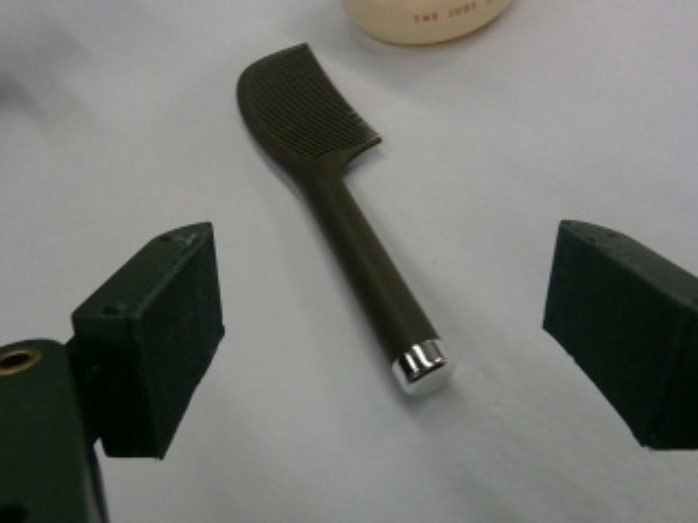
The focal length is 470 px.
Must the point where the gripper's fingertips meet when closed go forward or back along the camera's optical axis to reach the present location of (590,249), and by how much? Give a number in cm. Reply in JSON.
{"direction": "back", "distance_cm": 2.0}

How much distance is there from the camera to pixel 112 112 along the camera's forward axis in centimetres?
28.5

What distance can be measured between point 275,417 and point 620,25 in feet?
0.80

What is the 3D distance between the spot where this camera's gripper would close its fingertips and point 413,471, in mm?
66

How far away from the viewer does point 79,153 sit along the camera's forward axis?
27.1cm

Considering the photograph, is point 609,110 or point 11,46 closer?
point 609,110

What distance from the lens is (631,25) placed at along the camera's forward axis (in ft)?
0.76

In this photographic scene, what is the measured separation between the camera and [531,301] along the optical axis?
0.551 ft

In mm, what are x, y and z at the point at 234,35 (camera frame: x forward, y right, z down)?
(300, -73, -143)

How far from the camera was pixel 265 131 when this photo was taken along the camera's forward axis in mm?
236

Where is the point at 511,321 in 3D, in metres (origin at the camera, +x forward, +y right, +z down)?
(0.165, 0.057, 0.021)

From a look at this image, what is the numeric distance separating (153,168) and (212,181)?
0.130 feet

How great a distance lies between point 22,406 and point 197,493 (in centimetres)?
11.2

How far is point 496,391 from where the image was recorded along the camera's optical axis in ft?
0.50

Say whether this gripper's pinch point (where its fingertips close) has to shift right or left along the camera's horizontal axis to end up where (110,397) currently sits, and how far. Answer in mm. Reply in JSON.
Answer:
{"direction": "left", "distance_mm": 46}

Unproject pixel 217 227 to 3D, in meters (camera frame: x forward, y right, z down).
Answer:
(0.217, -0.061, -0.015)

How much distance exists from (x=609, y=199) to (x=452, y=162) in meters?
0.07

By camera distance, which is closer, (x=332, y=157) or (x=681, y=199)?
(x=681, y=199)

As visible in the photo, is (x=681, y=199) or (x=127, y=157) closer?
(x=681, y=199)

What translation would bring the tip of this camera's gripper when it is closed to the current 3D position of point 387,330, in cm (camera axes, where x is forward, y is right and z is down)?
(4.7, 0.4, 1.5)

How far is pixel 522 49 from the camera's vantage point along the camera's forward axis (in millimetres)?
239

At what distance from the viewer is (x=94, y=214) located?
24.0cm

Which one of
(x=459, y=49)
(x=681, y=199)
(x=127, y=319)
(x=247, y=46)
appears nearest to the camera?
(x=127, y=319)

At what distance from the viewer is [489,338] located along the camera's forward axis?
0.16 meters

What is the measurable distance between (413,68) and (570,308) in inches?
7.34

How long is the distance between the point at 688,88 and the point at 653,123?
0.03m

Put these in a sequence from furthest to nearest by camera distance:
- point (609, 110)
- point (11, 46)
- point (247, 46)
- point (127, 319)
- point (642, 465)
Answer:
point (11, 46)
point (247, 46)
point (609, 110)
point (642, 465)
point (127, 319)
